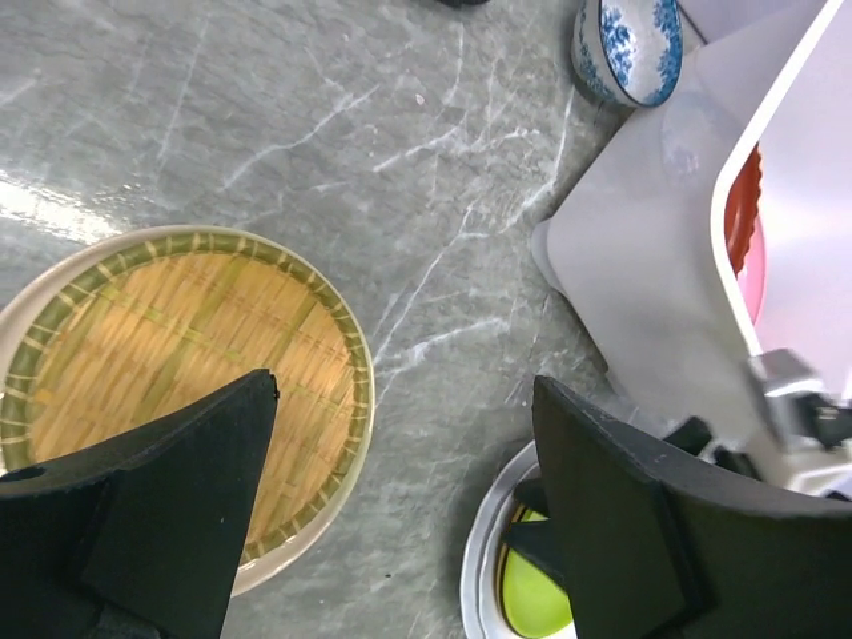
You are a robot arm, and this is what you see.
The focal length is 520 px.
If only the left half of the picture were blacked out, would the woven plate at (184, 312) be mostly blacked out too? Yes.
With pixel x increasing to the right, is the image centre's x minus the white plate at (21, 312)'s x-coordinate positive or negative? Positive.
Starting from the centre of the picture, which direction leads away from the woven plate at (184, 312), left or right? Right.
